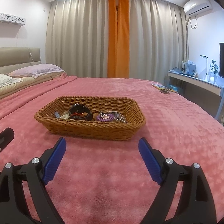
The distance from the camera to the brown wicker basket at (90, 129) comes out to 232 millimeters.
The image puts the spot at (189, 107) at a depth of 521 millimeters.
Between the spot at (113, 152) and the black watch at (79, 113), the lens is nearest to the spot at (113, 152).
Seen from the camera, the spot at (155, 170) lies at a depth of 70 millimeters.
